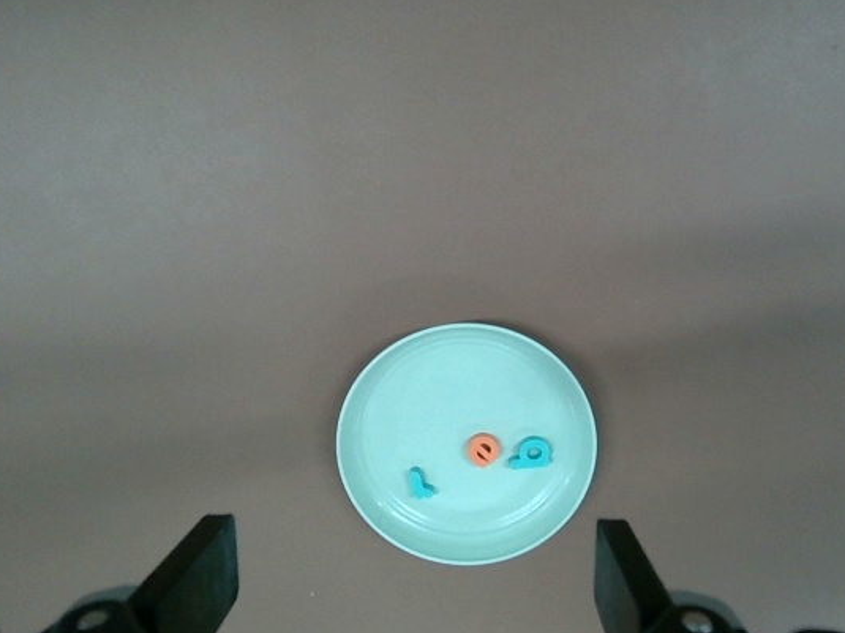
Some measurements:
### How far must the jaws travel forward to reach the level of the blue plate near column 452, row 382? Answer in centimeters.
Still 30.7 cm.

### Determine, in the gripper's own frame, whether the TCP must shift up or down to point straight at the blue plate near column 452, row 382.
It's down in the gripper's frame.

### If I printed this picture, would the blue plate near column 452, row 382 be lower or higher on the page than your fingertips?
In the picture, the blue plate near column 452, row 382 appears higher than the fingertips.

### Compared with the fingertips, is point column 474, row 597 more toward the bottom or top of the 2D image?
Point column 474, row 597 is nearer the bottom of the 2D image than the fingertips.

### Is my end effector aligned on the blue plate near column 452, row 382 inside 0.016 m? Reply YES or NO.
NO.

